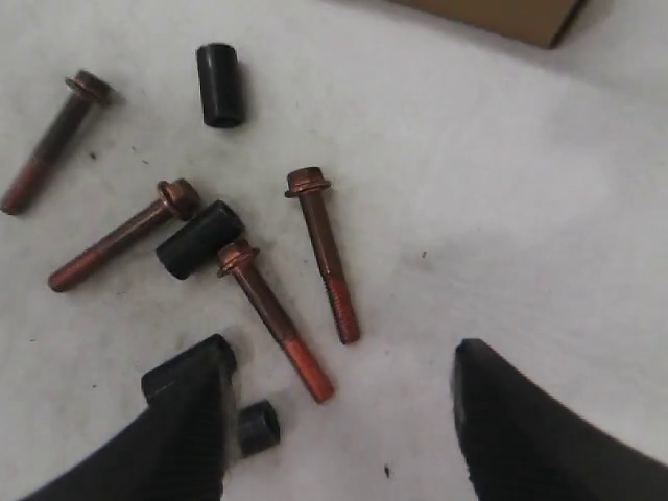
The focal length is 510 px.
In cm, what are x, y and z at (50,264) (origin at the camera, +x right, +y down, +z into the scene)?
(-11.2, 1.4, 19.9)

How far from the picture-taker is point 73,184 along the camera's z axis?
0.201 metres

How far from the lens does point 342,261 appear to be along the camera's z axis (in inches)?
7.61

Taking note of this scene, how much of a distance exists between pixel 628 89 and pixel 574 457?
0.540 ft

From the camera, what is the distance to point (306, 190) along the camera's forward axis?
186mm

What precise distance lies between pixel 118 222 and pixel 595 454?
0.587 ft

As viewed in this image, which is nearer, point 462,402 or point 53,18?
point 462,402

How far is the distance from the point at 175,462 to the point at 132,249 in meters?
0.130

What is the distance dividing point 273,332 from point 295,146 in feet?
0.231

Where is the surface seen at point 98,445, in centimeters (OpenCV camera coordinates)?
(-9.1, 8.1, 19.4)

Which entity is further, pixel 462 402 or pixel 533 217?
pixel 533 217

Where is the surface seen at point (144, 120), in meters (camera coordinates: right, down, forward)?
(-0.076, -0.042, 0.201)

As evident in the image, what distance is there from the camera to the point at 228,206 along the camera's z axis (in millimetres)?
187

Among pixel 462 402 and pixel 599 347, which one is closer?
pixel 462 402

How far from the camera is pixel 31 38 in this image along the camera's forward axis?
20.6 cm

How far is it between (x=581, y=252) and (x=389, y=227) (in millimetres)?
71

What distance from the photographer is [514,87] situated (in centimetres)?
19.4

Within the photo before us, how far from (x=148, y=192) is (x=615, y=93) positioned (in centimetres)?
18.0

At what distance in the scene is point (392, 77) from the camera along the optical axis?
0.196m

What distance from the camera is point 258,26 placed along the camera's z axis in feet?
0.659

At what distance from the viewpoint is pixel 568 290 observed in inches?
7.42
